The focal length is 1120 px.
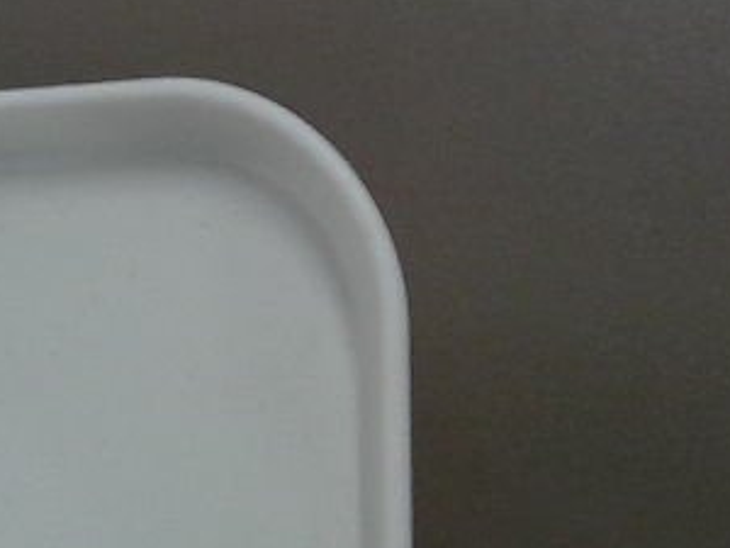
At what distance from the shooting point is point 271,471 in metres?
0.17

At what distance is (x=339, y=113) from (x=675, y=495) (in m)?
0.09

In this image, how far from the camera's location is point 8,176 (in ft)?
0.58

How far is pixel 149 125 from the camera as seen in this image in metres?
0.17

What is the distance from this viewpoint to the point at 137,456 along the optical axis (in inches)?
6.74

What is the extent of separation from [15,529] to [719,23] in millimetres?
148

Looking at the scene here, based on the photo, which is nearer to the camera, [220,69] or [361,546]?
[361,546]

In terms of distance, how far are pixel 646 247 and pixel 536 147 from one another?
0.03 m

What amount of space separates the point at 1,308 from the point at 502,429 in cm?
9.0

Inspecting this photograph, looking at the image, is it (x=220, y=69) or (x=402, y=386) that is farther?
(x=220, y=69)

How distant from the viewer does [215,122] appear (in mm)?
167

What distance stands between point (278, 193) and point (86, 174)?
0.103ft

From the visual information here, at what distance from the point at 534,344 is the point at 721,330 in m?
0.03

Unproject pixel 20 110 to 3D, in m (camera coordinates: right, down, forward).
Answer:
(-0.053, -0.025, 0.169)

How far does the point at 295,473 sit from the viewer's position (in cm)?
16.9

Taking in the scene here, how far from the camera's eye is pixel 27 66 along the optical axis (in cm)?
22.0

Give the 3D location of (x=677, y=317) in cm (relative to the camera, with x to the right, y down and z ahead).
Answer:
(5.5, 0.8, 20.3)

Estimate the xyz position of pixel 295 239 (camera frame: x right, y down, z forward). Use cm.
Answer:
(-1.1, -0.5, 17.1)

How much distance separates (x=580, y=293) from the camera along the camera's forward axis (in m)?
0.20

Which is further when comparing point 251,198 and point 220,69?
point 220,69

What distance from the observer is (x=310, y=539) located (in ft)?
0.55
